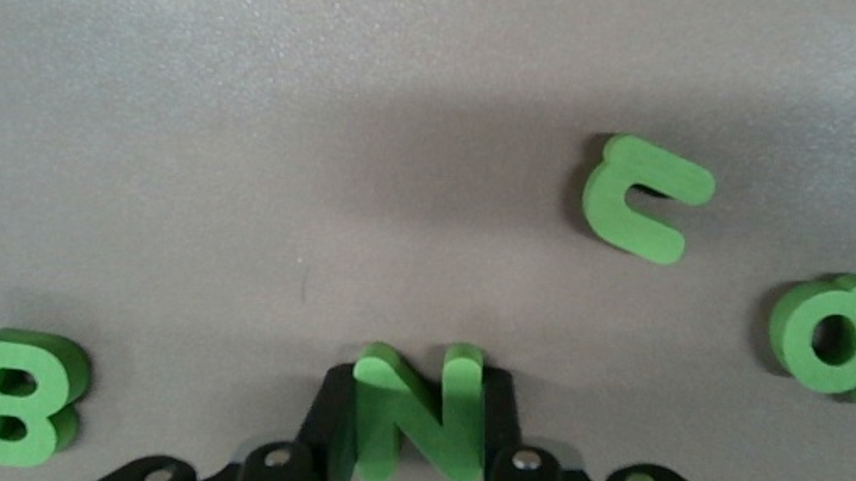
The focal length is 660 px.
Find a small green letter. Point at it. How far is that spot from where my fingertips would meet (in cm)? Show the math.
Where the fingertips would meet: pixel (418, 428), depth ≈ 16.4 cm
Small green letter: pixel (26, 376), depth ≈ 15.9 cm
Ahead = object depth − fingertip depth = 15.9 − 16.4 = -0.5 cm
Right of the fingertips ≈ -9.6 cm
Down from the fingertips ≈ -1.4 cm
Straight-line distance = √(ahead² + right² + down²) = √((-0.5)² + (-9.6)² + (-1.4)²) = 9.7 cm
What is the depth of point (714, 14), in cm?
14.4
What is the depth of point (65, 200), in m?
0.154
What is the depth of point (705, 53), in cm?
14.5
